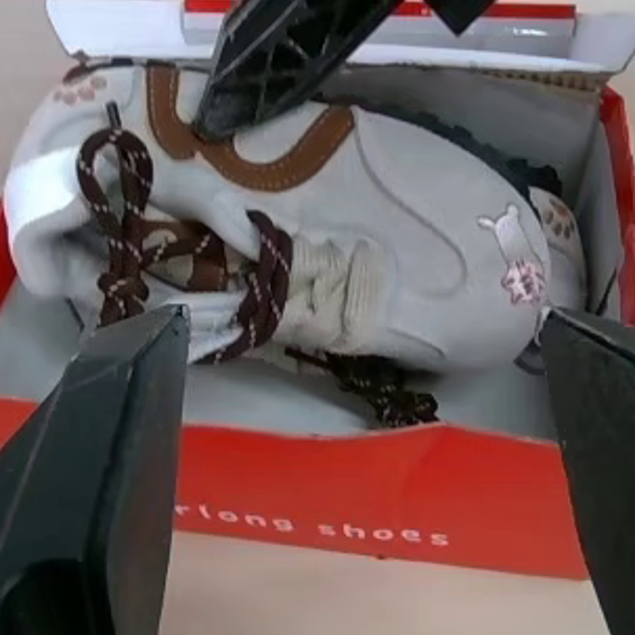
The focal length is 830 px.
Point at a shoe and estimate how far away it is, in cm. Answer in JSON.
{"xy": [374, 239], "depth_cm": 23.0}
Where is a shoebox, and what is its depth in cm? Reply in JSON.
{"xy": [294, 493], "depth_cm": 23.9}
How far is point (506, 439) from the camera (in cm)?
19.8
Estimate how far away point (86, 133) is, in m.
0.228
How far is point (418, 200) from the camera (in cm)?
22.8
